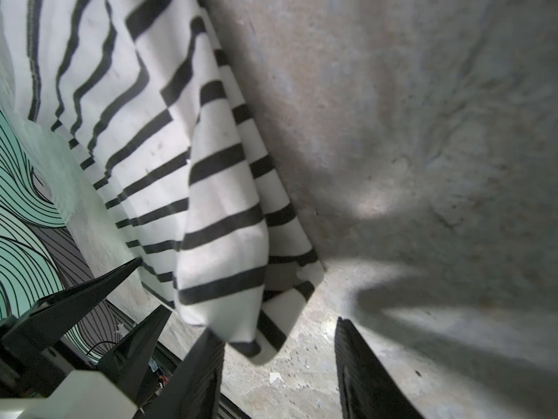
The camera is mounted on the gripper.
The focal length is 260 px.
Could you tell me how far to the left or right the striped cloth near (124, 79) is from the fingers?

6.0 centimeters left.

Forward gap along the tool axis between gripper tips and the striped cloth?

4.7 centimeters.

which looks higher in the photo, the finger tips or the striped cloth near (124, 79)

The striped cloth near (124, 79).

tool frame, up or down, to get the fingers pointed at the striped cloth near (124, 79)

Up.

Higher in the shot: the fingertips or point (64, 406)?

The fingertips.

